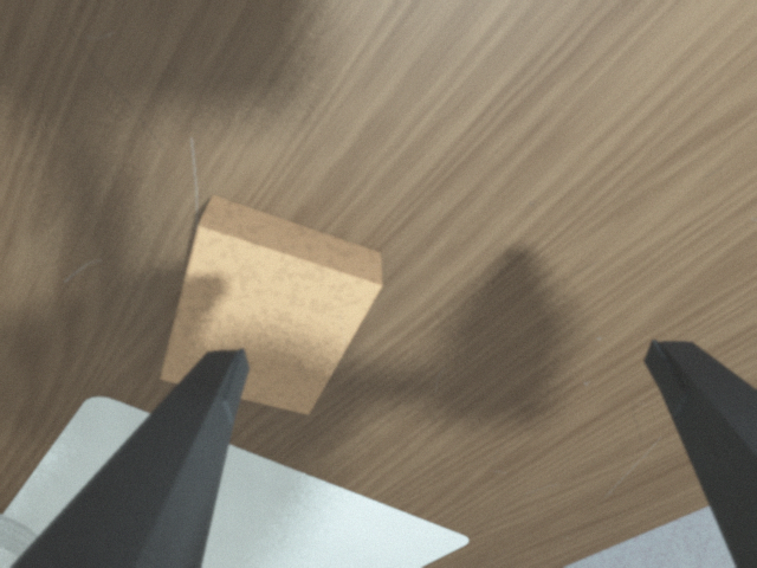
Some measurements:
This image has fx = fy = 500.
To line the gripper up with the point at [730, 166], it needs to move eleven centimetres to the right.
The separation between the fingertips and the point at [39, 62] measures fifteen centimetres.
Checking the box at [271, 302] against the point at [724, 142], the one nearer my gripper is the box.
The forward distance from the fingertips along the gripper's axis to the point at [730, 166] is nine centimetres.
